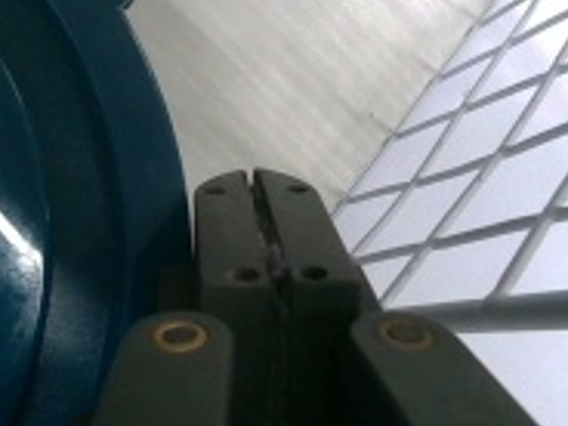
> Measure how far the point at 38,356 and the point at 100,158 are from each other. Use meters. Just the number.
0.031
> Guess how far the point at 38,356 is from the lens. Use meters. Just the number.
0.094
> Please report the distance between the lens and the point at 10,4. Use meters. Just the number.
0.098
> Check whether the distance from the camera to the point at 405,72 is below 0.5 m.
Yes
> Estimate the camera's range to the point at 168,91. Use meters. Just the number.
0.158
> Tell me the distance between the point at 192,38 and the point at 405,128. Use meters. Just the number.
0.064
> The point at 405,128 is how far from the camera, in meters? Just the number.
0.189
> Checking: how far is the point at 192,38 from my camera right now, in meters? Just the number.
0.164
